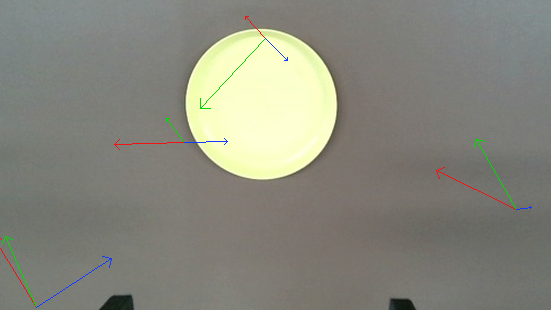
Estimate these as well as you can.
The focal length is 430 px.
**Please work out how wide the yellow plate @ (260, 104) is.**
~7.4 in

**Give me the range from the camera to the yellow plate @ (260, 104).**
~21.5 in

